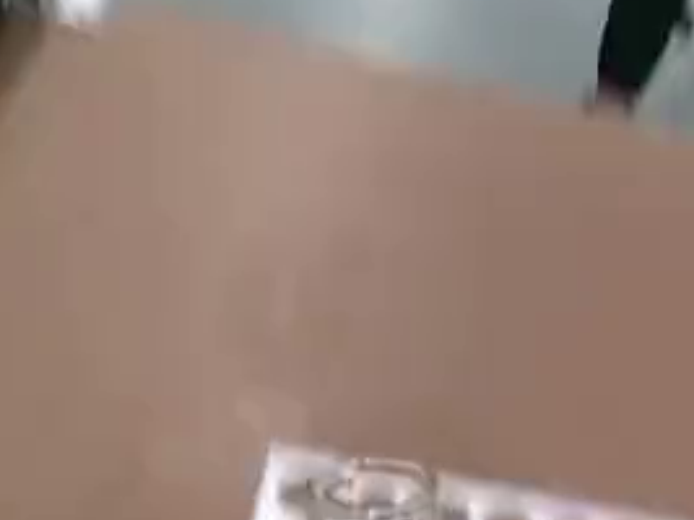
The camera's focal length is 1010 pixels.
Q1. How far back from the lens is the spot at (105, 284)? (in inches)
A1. approximately 24.4 inches

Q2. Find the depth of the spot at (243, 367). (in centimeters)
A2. approximately 58.8 centimeters

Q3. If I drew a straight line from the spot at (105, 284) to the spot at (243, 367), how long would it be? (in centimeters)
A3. approximately 10.1 centimeters

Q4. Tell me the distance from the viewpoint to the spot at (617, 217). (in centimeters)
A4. approximately 73.0 centimeters

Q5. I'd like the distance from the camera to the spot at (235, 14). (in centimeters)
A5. approximately 227.6 centimeters

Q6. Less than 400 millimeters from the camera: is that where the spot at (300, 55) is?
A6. no

